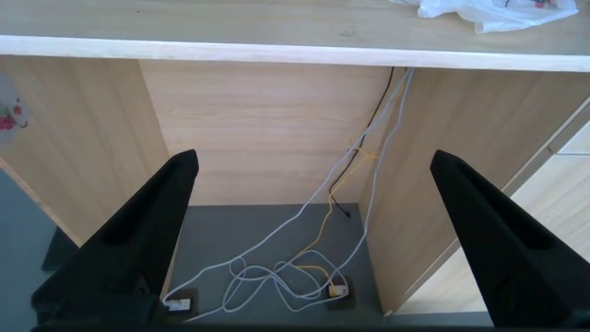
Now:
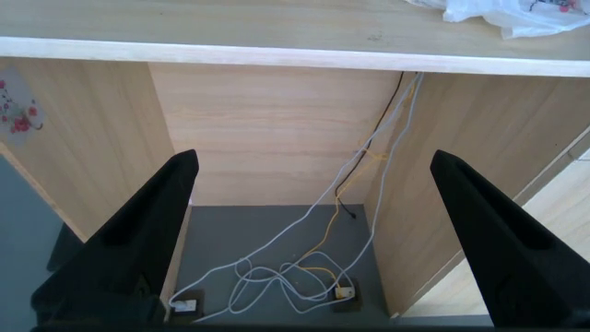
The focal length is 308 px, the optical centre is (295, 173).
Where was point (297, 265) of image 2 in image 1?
[291, 263]
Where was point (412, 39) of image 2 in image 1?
[386, 34]
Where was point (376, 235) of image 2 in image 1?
[369, 234]
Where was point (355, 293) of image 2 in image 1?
[349, 291]
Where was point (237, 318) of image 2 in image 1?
[231, 317]
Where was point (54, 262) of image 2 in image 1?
[50, 262]
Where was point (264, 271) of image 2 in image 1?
[258, 270]
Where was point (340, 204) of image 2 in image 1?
[334, 203]
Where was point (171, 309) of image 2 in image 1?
[166, 308]
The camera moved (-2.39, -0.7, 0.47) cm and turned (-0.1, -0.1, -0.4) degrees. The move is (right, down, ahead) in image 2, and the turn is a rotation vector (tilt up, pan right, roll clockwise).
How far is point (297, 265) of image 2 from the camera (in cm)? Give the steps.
Same point in image 1: (291, 263)
Lens distortion: small
Without the rotation = (291, 263) rotated by (0.1, 0.1, 0.4) degrees = (291, 262)
Shift in x = 291 - 297 = -6 px, too small to triangulate
Estimated depth ≈ 119.1 cm
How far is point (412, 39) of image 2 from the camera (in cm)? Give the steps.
Same point in image 1: (386, 34)
Lens distortion: small
Without the rotation = (386, 34) rotated by (0.1, 0.1, 0.4) degrees = (388, 34)
Shift in x = 388 - 412 = -24 px
Pixels from centre = 388 - 295 = 93 px
Depth = (focal length × move right - pixels from centre × move ahead) / shift = (308 × (-2.39) - 93 × 0.47) / (-24) = (-736.12 - 43.71) / (-24) = -779.83 / (-24) = 32.5 cm
